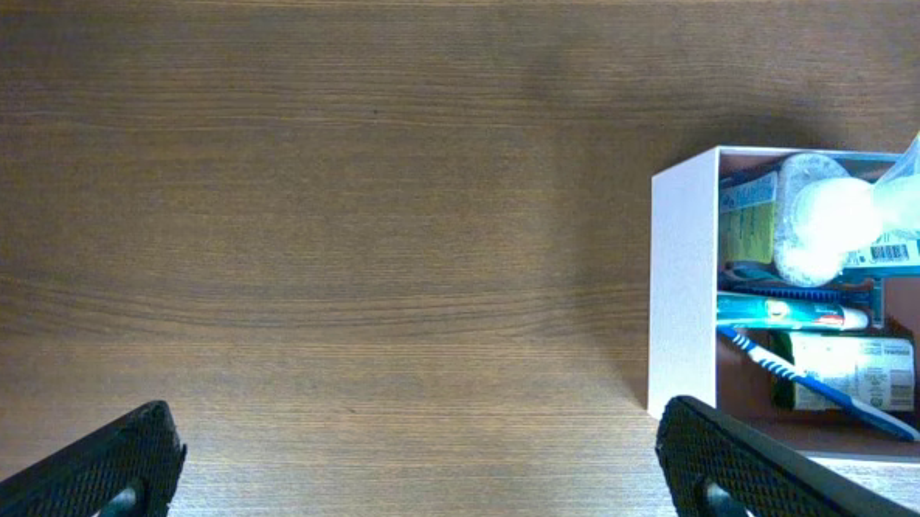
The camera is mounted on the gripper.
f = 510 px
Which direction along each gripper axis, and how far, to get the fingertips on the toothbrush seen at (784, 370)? Right 26.4 centimeters / down 17.2 centimeters / forward 22.2 centimeters.
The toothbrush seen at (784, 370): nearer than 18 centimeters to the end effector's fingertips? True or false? False.
